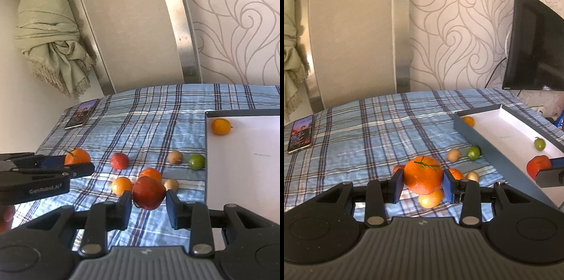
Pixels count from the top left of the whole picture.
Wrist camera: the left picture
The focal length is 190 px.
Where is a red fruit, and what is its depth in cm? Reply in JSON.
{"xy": [148, 192], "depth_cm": 13.6}
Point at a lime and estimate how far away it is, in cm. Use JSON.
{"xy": [196, 160], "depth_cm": 29.9}
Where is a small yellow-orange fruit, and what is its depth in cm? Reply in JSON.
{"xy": [120, 185], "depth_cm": 29.7}
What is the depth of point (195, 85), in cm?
50.0
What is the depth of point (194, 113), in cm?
44.0
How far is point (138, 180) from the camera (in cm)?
14.6
